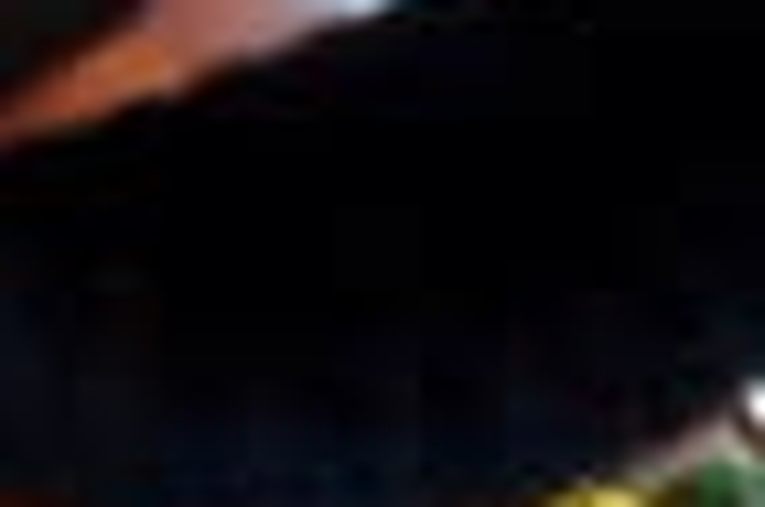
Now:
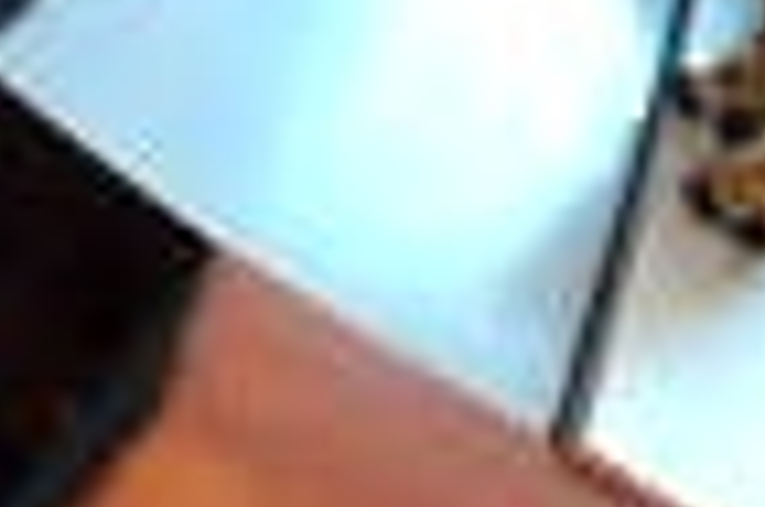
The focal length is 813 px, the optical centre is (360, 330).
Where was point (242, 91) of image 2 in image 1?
out of view
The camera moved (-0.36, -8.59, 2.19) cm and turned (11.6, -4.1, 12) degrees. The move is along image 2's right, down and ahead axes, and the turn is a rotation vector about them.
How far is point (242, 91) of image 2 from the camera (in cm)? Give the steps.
In image 1: out of view, so can't triangulate
Depth by eye: about 48.4 cm
